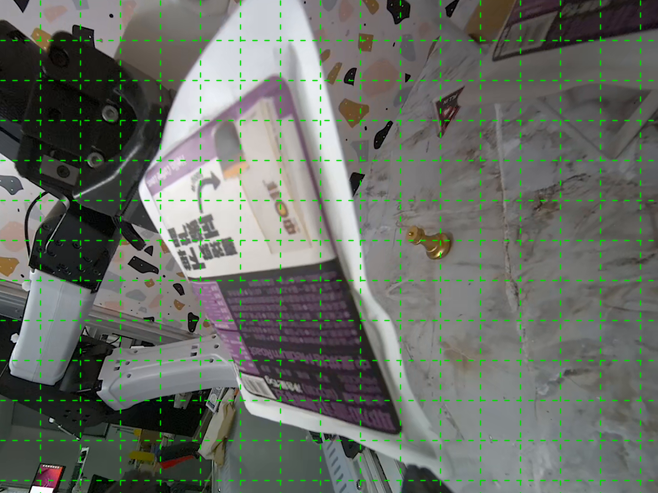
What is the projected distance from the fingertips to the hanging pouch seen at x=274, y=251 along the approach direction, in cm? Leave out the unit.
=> 4.0
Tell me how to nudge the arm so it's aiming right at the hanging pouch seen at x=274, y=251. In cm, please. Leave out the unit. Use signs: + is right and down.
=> [-0.3, -4.9]
